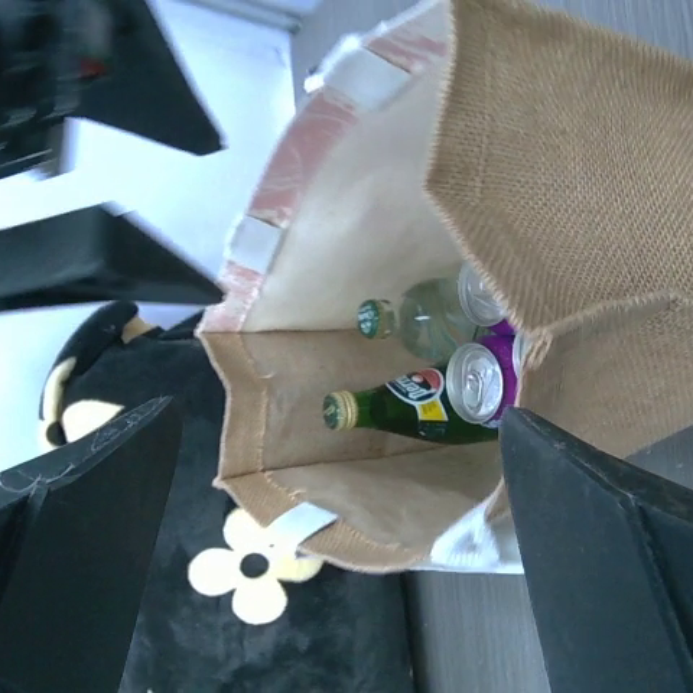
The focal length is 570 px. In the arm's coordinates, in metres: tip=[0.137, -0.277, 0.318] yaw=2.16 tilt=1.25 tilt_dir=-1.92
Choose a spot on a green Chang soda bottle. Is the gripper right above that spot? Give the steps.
Green Chang soda bottle: at (412, 407)
Where the gripper would land: (622, 397)
Offset right in the picture ≈ -0.206 m
Offset up in the picture ≈ -0.027 m
Picture right, in the arm's axes = (cos(yaw), sin(yaw)) = (cos(2.16), sin(2.16)) = (-0.556, 0.831)
Picture up, in the arm's axes = (-sin(yaw), cos(yaw)) = (-0.831, -0.556)
Move = offset right × picture right + offset up × picture up = -0.206 × (-0.556, 0.831) + (-0.027) × (-0.831, -0.556) = (0.137, -0.156) m
Target = tip + move = (0.137, -0.277) + (0.137, -0.156) = (0.274, -0.433) m
Length of the move = √(0.137² + (-0.156)²) = 0.208 m
Lined up (within 0.02 m)? 0.208 ≥ 0.02, so no
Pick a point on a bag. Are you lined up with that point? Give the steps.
Bag: at (617, 186)
Where the gripper would land: (622, 397)
Offset right in the picture ≈ -0.013 m
Offset up in the picture ≈ 0.082 m
Picture right, in the arm's axes = (cos(yaw), sin(yaw)) = (cos(2.16), sin(2.16)) = (-0.556, 0.831)
Picture up, in the arm's axes = (-sin(yaw), cos(yaw)) = (-0.831, -0.556)
Move = offset right × picture right + offset up × picture up = -0.013 × (-0.556, 0.831) + 0.082 × (-0.831, -0.556) = (-0.061, -0.056) m
Target = tip + move = (0.137, -0.277) + (-0.061, -0.056) = (0.076, -0.333) m
Length of the move = √((-0.061)² + (-0.056)²) = 0.083 m
Lined up (within 0.02 m)? 0.083 ≥ 0.02, so no
